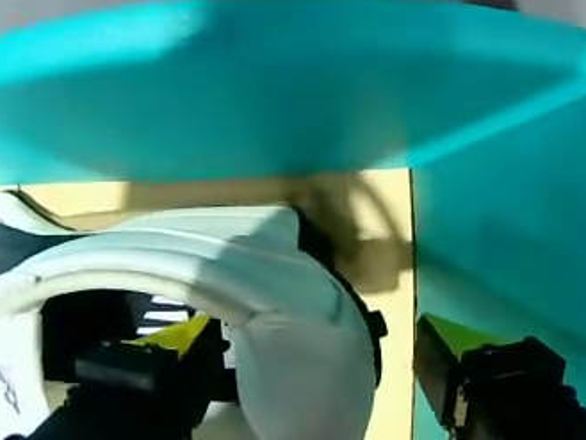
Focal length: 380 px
Query: Estimate depth: the spot at pixel x=556, y=47. Report lengths in millimetres.
Result: 45
Query: How much farther than the spot at pixel x=538, y=157 is the spot at pixel x=399, y=339 from the camera (millimetres)?
Result: 108
Query: Is the spot at pixel x=526, y=275 at less than 40 millimetres from the camera? (yes/no)
Result: No.
Query: How far does the camera sit from the spot at pixel x=385, y=134 (millimetres)?
Result: 101
Query: At what distance from the camera does the spot at pixel x=456, y=246 appear (millimetres)?
Result: 139
Query: the depth at the spot at pixel x=389, y=430 (millimetres)?
Result: 197
